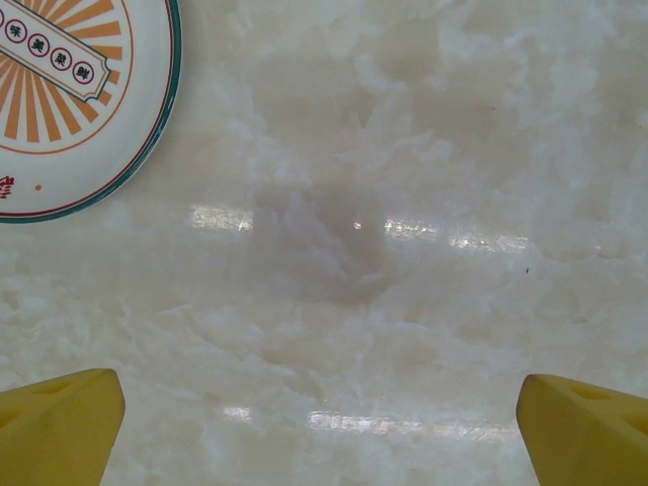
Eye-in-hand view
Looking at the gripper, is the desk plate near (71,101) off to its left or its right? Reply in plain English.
To center on the desk plate near (71,101), the arm must translate left.
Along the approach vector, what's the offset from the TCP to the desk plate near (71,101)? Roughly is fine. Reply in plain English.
In the pointing direction, the distance still to close between the jaws and the desk plate near (71,101) is 7 inches.
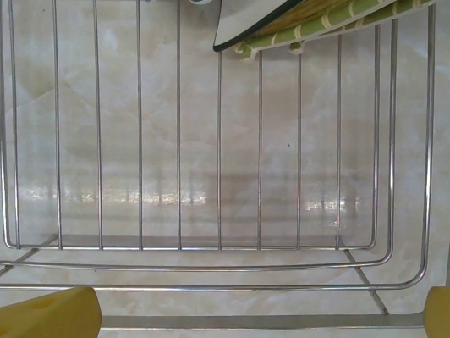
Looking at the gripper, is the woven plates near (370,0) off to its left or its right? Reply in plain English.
To center on the woven plates near (370,0), the arm must translate right.
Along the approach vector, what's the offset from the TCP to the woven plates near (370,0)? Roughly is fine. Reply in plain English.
In the pointing direction, the distance still to close between the jaws and the woven plates near (370,0) is 4 inches.
